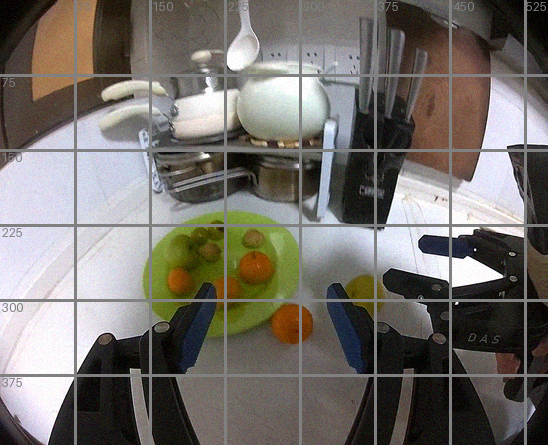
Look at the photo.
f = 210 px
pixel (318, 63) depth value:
13.6 in
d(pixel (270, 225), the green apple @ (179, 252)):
5.7 in
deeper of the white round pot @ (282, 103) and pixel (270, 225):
pixel (270, 225)
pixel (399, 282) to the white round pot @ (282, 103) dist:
10.4 in
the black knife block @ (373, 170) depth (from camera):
11.6 in
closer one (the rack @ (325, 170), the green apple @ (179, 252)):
the green apple
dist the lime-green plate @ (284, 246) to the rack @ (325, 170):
4.9 in
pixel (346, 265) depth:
11.4 in
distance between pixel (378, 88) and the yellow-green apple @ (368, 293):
16.4 in
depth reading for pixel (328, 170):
11.4 in
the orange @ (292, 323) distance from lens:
7.4 in
